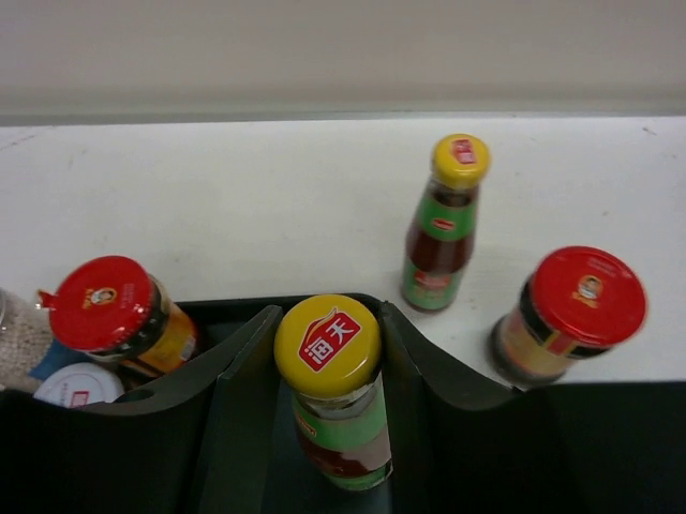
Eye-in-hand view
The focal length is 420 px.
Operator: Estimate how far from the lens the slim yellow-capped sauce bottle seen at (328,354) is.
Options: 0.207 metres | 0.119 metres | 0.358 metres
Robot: 0.119 metres
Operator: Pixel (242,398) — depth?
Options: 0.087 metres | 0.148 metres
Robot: 0.087 metres
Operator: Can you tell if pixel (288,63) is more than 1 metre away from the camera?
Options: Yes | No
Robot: No
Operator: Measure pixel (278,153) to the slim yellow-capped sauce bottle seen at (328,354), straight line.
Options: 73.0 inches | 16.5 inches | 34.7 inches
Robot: 16.5 inches
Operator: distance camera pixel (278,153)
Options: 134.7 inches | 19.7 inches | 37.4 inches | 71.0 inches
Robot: 19.7 inches
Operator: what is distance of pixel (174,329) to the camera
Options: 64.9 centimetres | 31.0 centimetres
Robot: 31.0 centimetres
